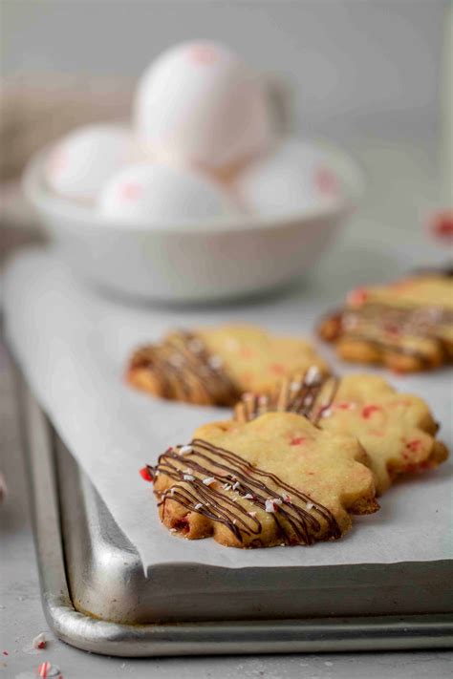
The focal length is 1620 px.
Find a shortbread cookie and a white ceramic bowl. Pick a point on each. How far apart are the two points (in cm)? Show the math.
Shortbread cookie: pixel (265, 483), depth ≈ 50.6 cm
White ceramic bowl: pixel (192, 245), depth ≈ 66.9 cm
Gap across the image ≈ 8.8 cm
Depth gap = 66.9 − 50.6 = 16.3 cm
Total distance = √(gap across the image² + depth gap²) = √(8.8² + 16.3²) = 18.5 cm
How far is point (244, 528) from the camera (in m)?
0.49
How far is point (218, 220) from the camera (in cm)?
67.1
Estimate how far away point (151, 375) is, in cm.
60.7
